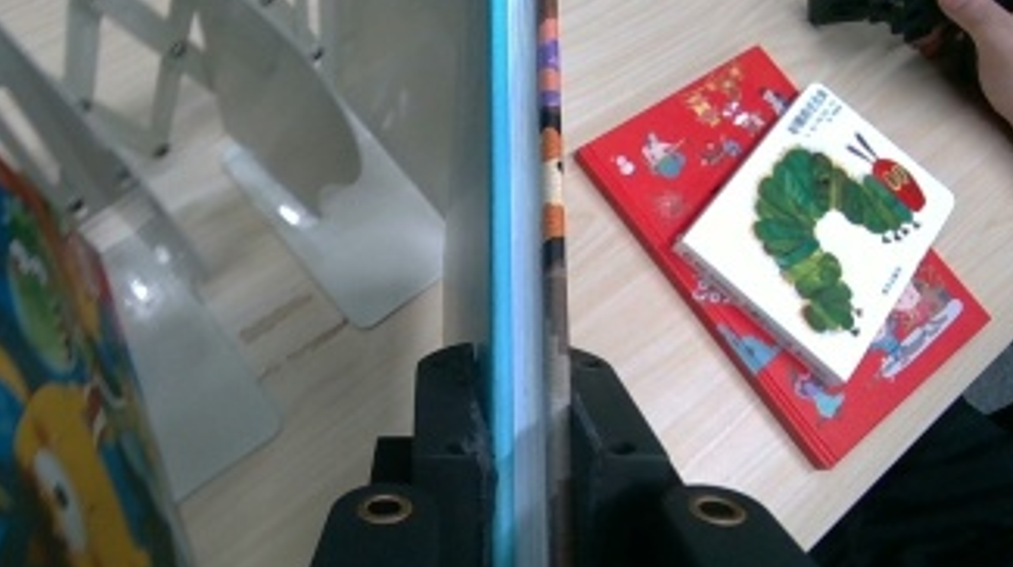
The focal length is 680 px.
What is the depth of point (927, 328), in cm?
43.5
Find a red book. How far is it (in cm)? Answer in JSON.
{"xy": [662, 160], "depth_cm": 43.5}
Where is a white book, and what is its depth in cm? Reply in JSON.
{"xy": [815, 235], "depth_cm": 42.2}
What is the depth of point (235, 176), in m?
0.391
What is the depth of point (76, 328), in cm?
28.6
